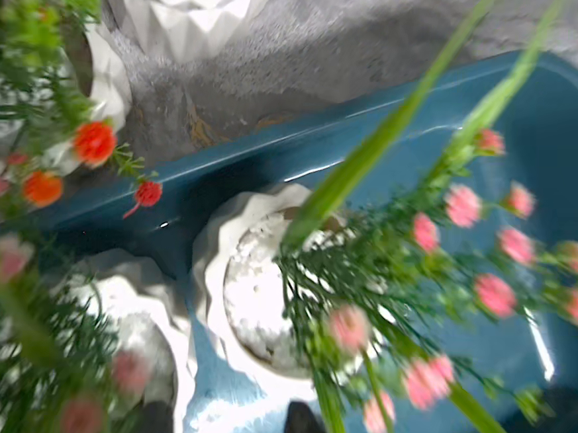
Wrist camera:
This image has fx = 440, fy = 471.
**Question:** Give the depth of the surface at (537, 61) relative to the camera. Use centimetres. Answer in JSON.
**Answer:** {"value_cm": 23.8}

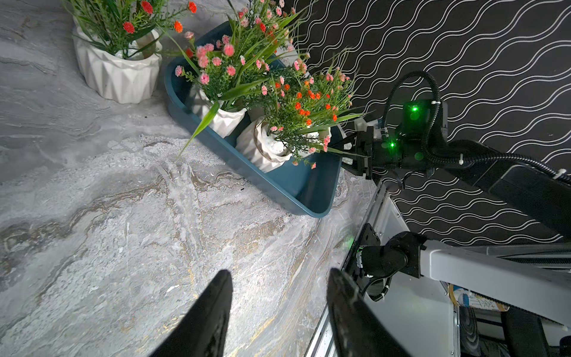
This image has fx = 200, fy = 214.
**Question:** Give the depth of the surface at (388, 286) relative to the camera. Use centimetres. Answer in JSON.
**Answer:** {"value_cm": 48.7}

